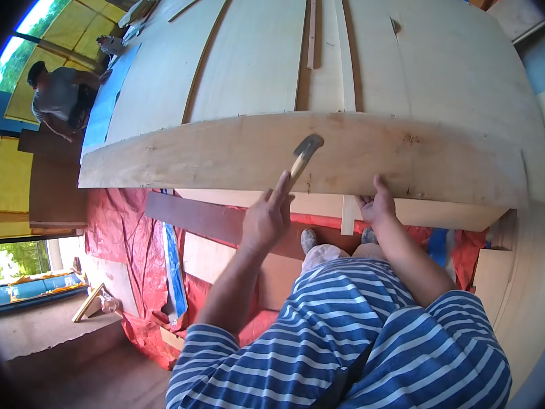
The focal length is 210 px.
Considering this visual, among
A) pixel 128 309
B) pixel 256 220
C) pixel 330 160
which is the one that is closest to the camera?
pixel 256 220

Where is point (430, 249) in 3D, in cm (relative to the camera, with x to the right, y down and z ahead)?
(108.0, 30.7, 110.5)

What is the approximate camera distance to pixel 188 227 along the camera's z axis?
165.4 centimetres

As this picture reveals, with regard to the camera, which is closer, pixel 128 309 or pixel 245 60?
pixel 245 60

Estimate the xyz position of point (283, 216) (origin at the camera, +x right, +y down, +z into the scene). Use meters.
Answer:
(0.022, 0.022, 0.401)

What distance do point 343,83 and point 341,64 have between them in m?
0.087

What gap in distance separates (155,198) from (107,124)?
0.949 m

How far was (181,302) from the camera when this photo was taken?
1659mm

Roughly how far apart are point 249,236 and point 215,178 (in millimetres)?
284

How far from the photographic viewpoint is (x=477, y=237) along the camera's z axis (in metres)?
0.962

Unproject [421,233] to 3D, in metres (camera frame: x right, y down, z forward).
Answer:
(0.966, 0.190, 1.103)

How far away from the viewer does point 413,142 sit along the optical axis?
18.23 inches

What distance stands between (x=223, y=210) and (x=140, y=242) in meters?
1.097

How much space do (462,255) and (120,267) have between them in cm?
335.0

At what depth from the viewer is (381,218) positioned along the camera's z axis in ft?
1.369

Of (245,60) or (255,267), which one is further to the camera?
(245,60)

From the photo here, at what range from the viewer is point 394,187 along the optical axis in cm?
46.6

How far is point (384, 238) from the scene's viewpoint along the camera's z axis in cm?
39.9

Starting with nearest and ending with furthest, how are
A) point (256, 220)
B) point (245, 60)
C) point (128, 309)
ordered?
point (256, 220)
point (245, 60)
point (128, 309)

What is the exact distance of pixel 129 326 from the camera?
6.448 feet

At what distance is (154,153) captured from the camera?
710 mm

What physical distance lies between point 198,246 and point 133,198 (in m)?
0.967
